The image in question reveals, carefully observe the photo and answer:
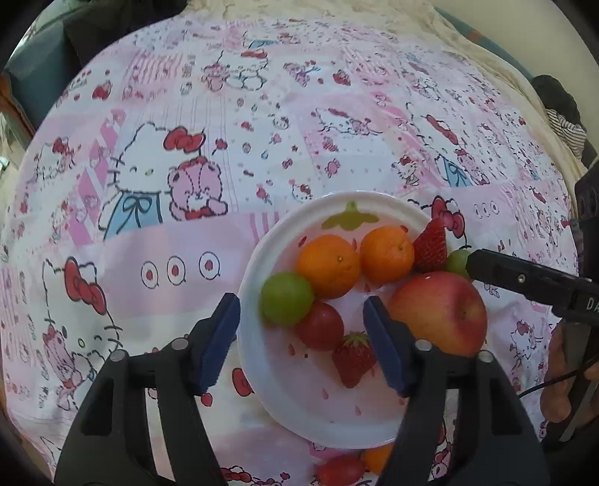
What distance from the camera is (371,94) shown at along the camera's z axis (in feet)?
0.84

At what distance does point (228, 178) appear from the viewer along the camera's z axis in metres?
0.17

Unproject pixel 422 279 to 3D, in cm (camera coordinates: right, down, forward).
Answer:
(8.2, 2.7, 13.9)

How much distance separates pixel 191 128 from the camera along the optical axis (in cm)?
18.7

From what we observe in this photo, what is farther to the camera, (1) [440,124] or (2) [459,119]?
(2) [459,119]

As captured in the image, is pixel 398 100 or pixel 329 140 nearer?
pixel 329 140

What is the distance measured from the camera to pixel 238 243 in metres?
0.15

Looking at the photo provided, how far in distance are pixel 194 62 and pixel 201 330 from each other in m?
0.34

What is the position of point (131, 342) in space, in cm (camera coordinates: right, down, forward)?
(-12.4, 7.5, 12.2)

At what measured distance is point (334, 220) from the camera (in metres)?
0.18

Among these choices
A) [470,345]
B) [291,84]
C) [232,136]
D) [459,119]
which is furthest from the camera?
[459,119]

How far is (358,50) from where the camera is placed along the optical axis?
1.022 ft

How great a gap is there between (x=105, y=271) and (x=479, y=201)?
1.219 feet

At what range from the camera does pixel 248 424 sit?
11.1cm

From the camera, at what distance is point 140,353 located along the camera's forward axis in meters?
0.12

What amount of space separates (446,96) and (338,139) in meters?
0.31

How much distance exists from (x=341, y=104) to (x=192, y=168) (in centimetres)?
18.8

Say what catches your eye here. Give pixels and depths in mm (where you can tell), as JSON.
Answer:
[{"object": "red apple", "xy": [440, 312], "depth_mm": 112}, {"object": "small red fruit", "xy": [341, 469]}, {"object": "white plate", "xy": [318, 404], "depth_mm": 132}]
